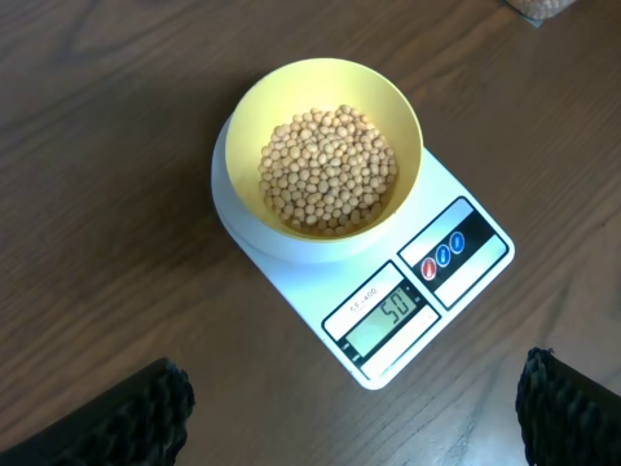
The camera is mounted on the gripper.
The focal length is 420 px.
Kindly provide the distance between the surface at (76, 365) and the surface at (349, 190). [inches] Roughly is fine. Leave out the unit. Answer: 9
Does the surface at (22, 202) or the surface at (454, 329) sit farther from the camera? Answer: surface at (22, 202)
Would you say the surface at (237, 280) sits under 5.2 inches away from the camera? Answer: no
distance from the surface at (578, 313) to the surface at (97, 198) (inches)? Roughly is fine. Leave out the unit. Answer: 15
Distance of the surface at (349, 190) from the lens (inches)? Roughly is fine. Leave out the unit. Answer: 11
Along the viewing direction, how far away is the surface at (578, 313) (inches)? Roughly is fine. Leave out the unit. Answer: 12
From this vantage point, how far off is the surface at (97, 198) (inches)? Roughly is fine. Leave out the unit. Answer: 14
